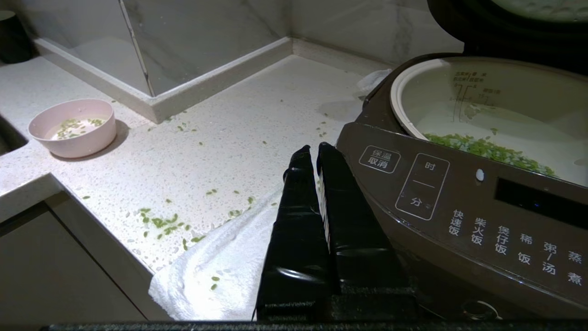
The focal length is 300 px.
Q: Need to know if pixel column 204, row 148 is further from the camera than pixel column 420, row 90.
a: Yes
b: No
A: a
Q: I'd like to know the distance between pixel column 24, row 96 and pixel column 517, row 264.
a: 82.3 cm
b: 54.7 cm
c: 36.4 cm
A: a
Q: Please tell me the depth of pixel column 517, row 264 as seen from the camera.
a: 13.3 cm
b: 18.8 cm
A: a
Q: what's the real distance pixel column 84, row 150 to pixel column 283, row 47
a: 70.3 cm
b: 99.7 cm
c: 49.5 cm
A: c
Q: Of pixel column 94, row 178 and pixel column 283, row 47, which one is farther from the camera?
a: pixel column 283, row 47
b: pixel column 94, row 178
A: a
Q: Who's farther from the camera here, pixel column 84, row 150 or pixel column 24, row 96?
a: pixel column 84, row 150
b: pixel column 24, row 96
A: b
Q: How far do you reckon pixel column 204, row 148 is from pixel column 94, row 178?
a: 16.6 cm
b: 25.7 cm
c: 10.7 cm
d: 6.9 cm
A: a
